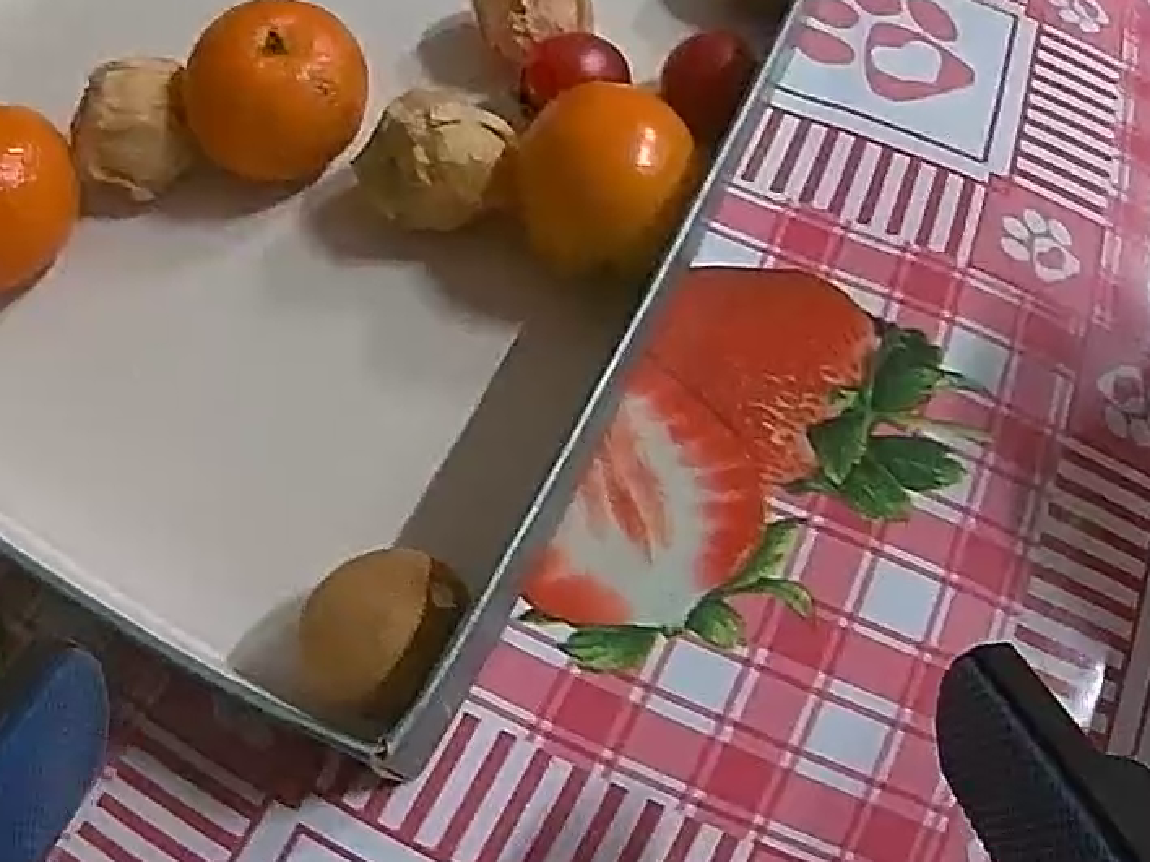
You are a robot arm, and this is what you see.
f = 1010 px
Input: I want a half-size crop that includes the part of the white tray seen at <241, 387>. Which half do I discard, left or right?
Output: Right.
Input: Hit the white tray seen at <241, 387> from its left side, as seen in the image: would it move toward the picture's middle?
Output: Yes.
